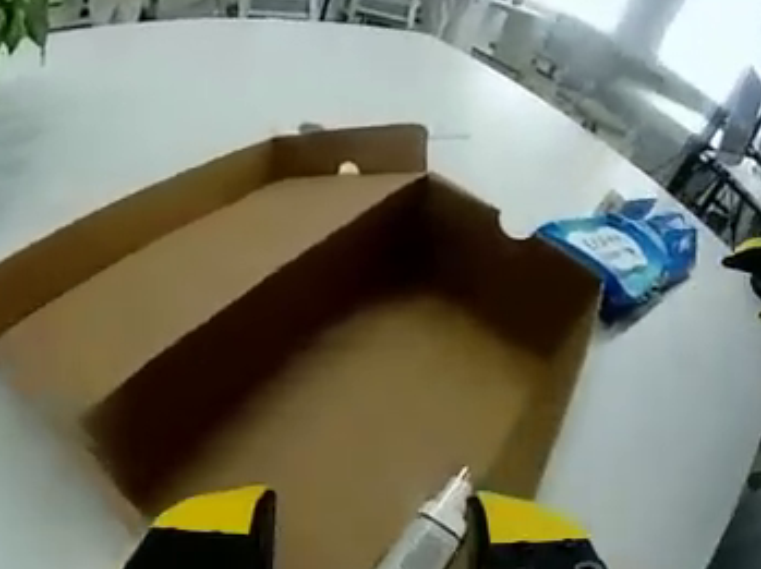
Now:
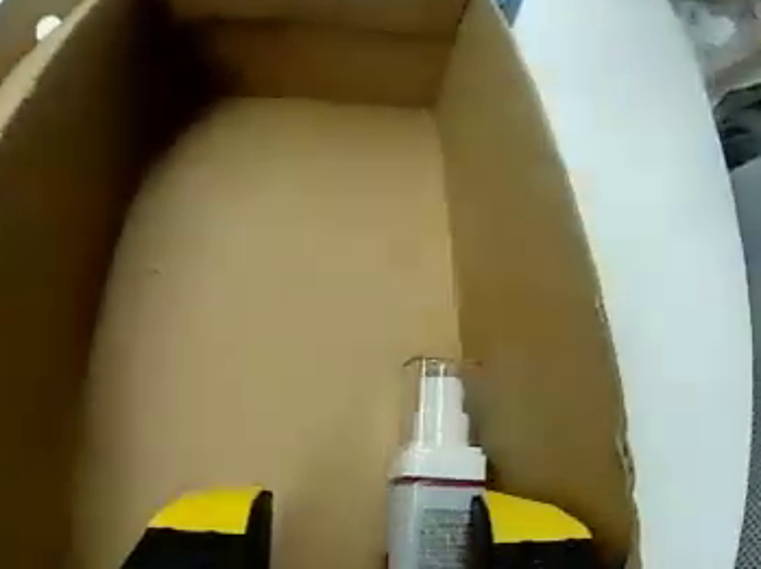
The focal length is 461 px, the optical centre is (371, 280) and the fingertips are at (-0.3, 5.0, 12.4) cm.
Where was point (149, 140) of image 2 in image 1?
[370, 284]
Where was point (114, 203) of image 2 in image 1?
[327, 309]
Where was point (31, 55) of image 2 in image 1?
[329, 183]
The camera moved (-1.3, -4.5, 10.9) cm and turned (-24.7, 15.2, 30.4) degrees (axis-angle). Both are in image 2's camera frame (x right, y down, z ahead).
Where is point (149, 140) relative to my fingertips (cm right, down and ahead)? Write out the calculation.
In image 1: (370, 284)
Lens distortion: too large to triangulate
Depth ≈ 19.9 cm
Right of the camera ≈ -10.9 cm
Down from the camera ≈ -6.9 cm
From the fingertips = (right, down, depth) - fingertips = (-10.9, -6.9, 19.9) - (-0.3, 5.0, 12.4) = (-10.6, -11.9, 7.5) cm
If I closed now, would that point be between the fingertips? no
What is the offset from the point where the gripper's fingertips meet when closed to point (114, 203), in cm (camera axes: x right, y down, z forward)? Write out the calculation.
In image 1: (327, 309)
Lens distortion: too large to triangulate
Depth ≈ 17.3 cm
Right of the camera ≈ -11.0 cm
Down from the camera ≈ -3.3 cm
From the fingertips = (right, down, depth) - fingertips = (-11.0, -3.3, 17.3) - (-0.3, 5.0, 12.4) = (-10.7, -8.3, 4.9) cm
If I closed now, would that point be between the fingertips? no
